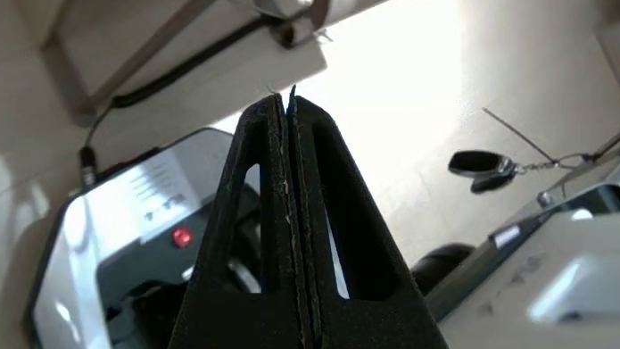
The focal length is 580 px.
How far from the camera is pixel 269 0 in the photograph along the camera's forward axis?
124.1 centimetres

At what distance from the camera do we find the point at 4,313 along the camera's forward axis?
90.0 centimetres

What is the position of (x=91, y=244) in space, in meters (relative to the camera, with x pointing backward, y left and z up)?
(-0.749, 0.288, -0.092)

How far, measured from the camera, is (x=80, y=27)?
100.4cm

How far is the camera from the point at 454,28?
148.3 cm

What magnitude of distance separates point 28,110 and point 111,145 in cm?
15.4

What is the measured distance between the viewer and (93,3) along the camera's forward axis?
1.017 m

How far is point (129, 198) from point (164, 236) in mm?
79

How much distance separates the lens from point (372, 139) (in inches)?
51.77

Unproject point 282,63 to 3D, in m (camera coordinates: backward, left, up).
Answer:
(-1.214, 0.060, 0.230)

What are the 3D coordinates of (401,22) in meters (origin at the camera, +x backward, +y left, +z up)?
(-1.396, -0.211, 0.356)

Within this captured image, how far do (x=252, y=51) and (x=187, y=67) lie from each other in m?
0.153

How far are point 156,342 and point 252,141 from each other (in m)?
0.771

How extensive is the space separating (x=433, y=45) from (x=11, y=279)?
1.055 meters

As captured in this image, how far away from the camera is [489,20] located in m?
1.549

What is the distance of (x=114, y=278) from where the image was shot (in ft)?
2.569

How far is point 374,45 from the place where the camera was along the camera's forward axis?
52.99 inches
